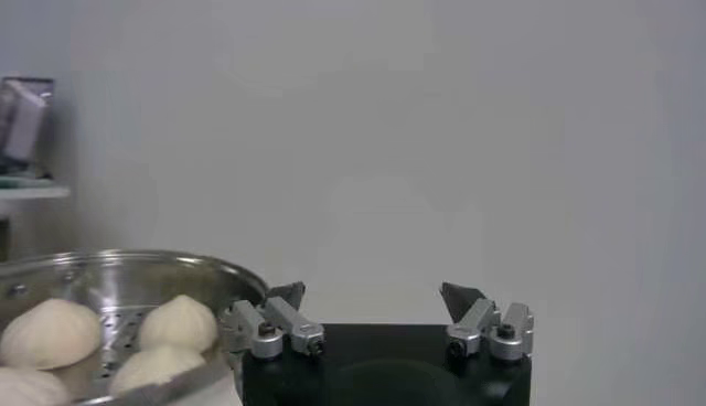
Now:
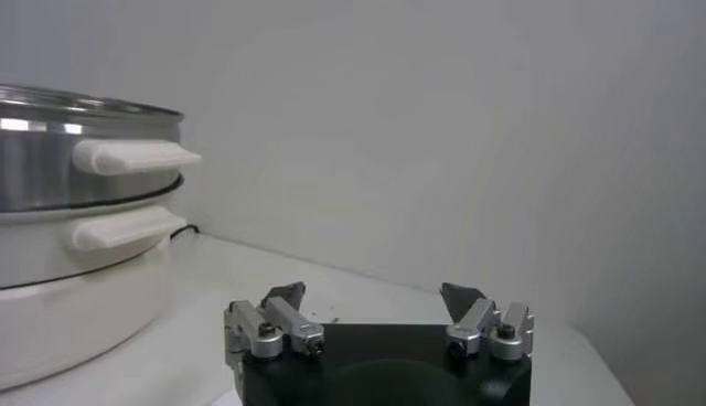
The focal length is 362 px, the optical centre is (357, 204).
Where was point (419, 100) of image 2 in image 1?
[569, 262]
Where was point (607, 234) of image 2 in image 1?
out of view
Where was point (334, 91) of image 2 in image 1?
[454, 237]
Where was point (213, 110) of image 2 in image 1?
[320, 243]
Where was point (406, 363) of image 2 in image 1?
on the gripper
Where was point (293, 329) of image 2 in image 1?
on the gripper
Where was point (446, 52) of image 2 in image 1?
[609, 204]
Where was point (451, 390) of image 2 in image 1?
on the gripper
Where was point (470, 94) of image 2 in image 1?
[651, 263]
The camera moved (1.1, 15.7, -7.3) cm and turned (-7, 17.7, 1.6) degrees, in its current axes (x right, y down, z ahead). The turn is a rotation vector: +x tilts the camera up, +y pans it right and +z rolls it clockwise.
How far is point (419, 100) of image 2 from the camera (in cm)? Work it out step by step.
Match in image 1: (569, 262)
Lens distortion: small
Corrected for the turn = (569, 262) rotated by (7, -17.7, -1.6) degrees = (438, 209)
Disparity in y = 209 - 100 = 109 px
Pixels from centre = 209 - 204 = 5 px
Depth = (focal length * move down - pixels from centre * move ahead) / disparity = (362 * 15.7 - 5 * (-7.3)) / 109 = (5683.4 - (-36.5)) / 109 = 5719.9 / 109 = 52.5 cm
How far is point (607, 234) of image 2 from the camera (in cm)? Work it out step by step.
Match in image 1: out of view, so can't triangulate
Depth ~ 49.1 cm
